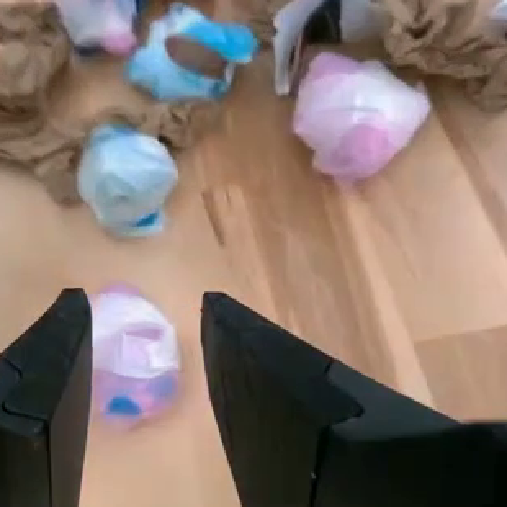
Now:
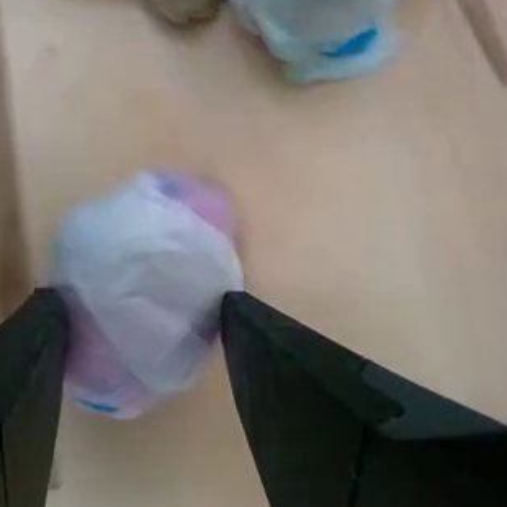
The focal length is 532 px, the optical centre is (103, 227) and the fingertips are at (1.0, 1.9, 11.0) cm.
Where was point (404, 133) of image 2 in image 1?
[171, 267]
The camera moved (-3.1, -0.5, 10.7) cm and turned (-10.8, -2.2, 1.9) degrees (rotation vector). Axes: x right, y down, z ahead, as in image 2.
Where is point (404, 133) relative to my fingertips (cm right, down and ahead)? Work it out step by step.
Same point in image 1: (171, 267)
Lens distortion: small
Corrected for the turn = (171, 267) rotated by (10.8, 2.2, -1.9) degrees = (192, 164)
Disparity in x = 192 − 404 = -212 px
Pixels from centre = 192 − 103 = 89 px
Depth = (focal length × move right − pixels from centre × move ahead) / disparity = (532 × (-3.1) − 89 × 10.7) / (-212) = (-1649.2 − 952.3) / (-212) = -2601.5 / (-212) = 12.3 cm
Right of the camera = (x − centre x) × depth / focal length = (404 − 103) × 12.3 / 532 = 7.0 cm
Down from the camera = (y − centre y) × depth / focal length = (133 − 227) × 12.3 / 532 = -2.2 cm
Offset = (right, down, depth) − fingertips = (7.0, -2.2, 12.3) − (1.0, 1.9, 11.0) = (6.0, -4.1, 1.3) cm
Between the fingers? no
